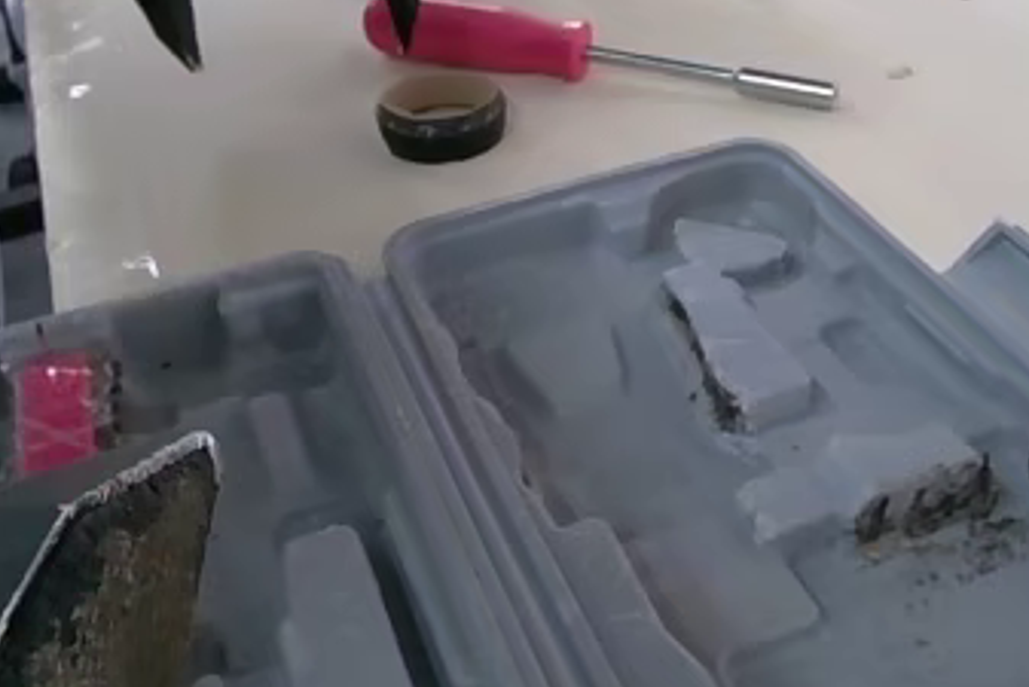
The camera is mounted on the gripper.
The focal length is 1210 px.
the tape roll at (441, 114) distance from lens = 39.5 centimeters.
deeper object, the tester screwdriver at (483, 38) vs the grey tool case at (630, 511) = The tester screwdriver.
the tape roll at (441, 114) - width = 4.3 centimeters.
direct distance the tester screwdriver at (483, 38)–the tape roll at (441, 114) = 5.3 centimeters.
